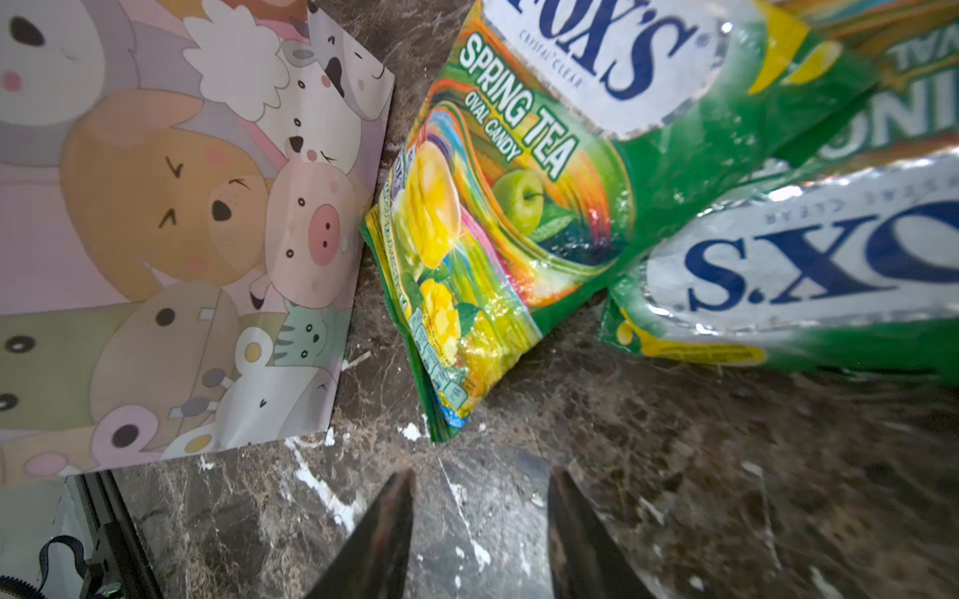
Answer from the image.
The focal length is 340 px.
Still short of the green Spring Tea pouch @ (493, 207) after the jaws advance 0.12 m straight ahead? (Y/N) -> N.
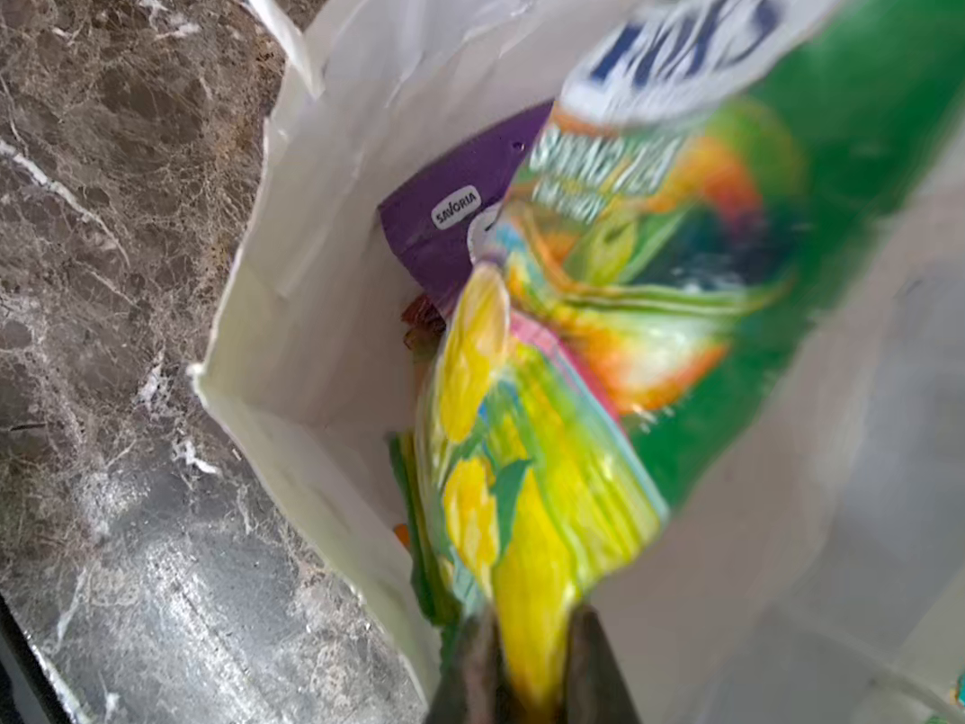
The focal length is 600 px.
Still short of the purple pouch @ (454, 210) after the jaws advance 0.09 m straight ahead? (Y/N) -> Y.
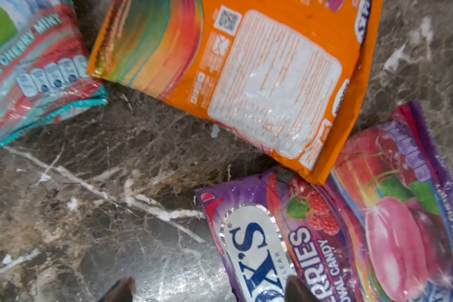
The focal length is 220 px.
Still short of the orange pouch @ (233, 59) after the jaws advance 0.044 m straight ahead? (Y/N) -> Y.
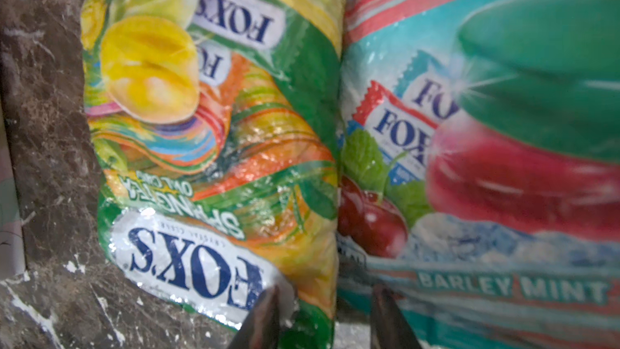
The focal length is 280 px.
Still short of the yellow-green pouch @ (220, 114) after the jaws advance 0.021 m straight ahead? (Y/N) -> N.
